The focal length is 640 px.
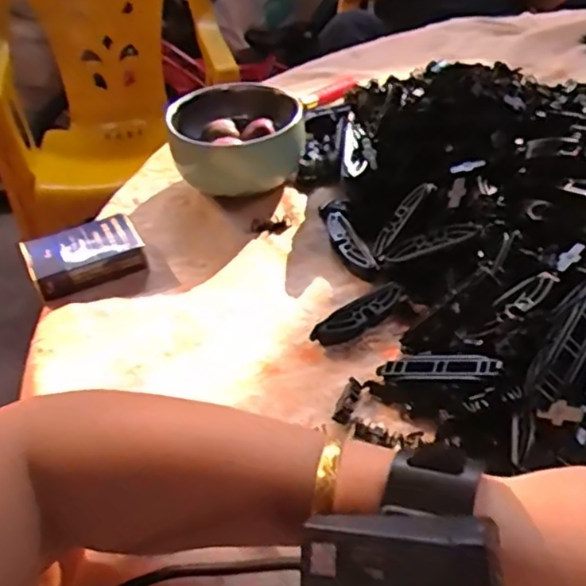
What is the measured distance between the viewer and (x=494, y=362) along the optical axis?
0.384 meters

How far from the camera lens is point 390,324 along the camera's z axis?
1.523ft

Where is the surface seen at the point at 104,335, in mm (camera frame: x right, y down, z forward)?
(-137, 31, 459)

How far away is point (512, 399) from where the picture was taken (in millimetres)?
380

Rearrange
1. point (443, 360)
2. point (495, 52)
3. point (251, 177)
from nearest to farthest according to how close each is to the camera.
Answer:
1. point (443, 360)
2. point (251, 177)
3. point (495, 52)

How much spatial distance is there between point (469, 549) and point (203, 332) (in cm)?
29.2

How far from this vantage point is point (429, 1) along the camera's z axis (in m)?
1.314

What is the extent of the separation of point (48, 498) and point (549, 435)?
0.847ft

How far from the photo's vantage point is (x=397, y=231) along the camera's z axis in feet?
1.655

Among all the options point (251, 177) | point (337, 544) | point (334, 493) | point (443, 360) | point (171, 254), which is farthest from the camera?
point (251, 177)

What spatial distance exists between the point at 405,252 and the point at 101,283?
0.790 ft

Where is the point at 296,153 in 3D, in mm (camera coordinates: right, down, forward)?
(3, -123, 566)

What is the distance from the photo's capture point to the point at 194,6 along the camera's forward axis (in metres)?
1.551

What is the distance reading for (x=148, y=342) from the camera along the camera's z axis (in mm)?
450

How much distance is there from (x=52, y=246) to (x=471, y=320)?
32.8 cm

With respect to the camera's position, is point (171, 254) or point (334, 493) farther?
point (171, 254)

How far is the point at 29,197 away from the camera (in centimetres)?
151.8

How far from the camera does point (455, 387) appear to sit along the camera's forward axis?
39.9cm

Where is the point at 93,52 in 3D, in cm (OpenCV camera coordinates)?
(-51.7, -62.4, 164.9)

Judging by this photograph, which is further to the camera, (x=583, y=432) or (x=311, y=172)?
(x=311, y=172)

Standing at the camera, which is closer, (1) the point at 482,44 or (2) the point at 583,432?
(2) the point at 583,432

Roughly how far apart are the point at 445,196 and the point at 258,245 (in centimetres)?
15.6

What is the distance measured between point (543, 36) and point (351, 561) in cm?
80.6
